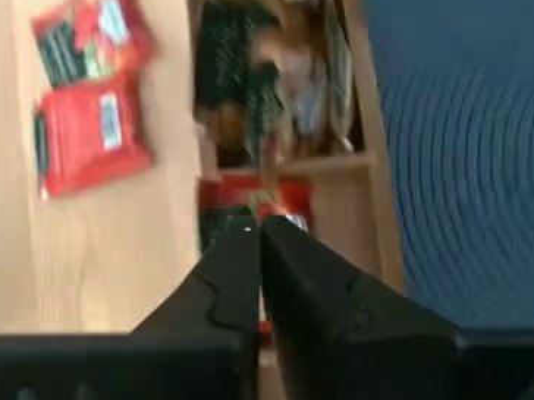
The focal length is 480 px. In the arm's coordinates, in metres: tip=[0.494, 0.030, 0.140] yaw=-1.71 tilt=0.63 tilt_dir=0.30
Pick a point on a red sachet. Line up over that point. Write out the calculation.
Red sachet: at (88, 116)
Where the gripper would land: (311, 237)
Gap right in the image ≈ -0.123 m
Gap up in the image ≈ 0.070 m
Image right, in the arm's axes = (cos(yaw), sin(yaw)) = (cos(-1.71), sin(-1.71)) = (-0.139, -0.990)
Image up, in the arm's axes = (-sin(yaw), cos(yaw)) = (0.990, -0.139)
Move = gap right × image right + gap up × image up = -0.123 × (-0.139, -0.990) + 0.070 × (0.990, -0.139) = (0.086, 0.112) m
Goal = tip + move = (0.494, 0.030) + (0.086, 0.112) = (0.580, 0.142) m
Distance to move = √(0.086² + 0.112²) = 0.141 m
Already lined up (within 0.02 m)? 0.141 ≥ 0.02, so no
